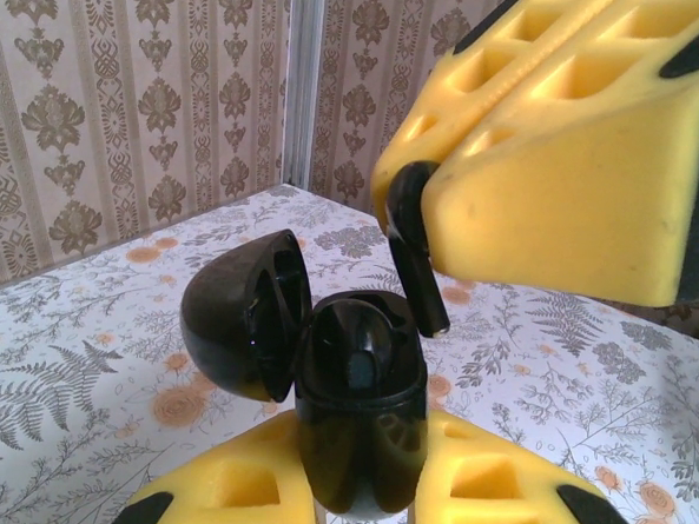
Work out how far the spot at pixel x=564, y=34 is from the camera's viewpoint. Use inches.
2.9 in
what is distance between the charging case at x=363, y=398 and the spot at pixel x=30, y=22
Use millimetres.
589 mm
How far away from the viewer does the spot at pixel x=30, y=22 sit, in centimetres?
47.3 cm
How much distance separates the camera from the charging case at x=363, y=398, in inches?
2.4 in
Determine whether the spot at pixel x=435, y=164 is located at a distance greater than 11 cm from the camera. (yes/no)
no
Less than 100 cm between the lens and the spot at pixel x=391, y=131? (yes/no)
yes
